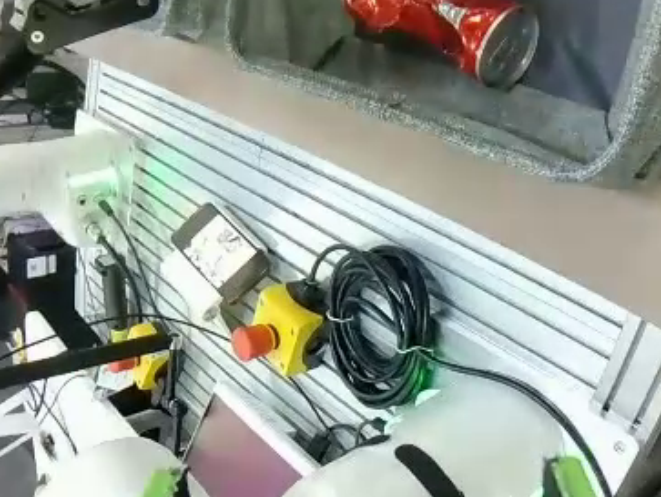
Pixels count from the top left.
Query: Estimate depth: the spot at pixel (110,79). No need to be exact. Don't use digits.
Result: One hundred three centimetres.
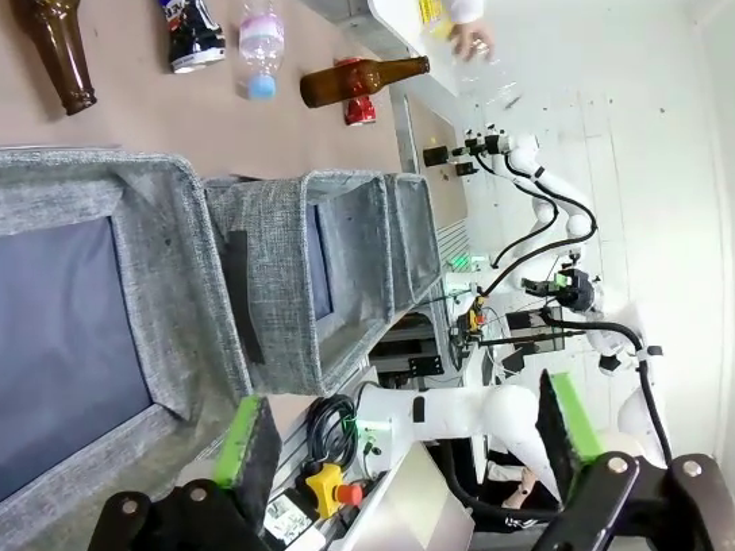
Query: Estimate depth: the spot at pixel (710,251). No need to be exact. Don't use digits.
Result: Two hundred seventy-five centimetres.
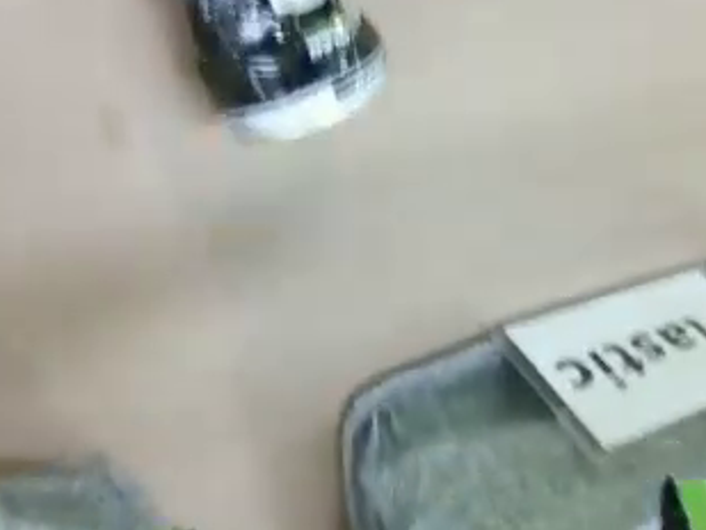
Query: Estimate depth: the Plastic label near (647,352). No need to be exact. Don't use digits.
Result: Thirty-two centimetres.
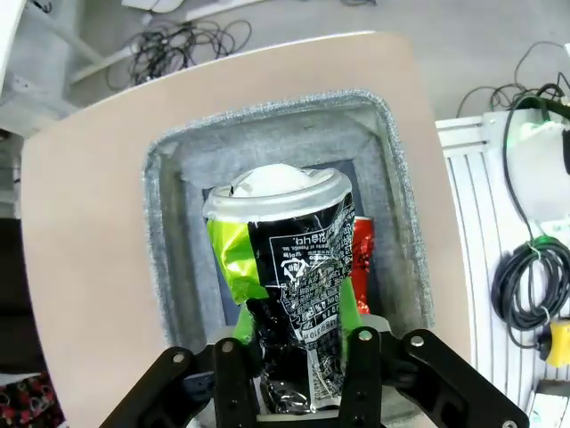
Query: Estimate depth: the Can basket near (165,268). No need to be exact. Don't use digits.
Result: Twenty-seven centimetres.
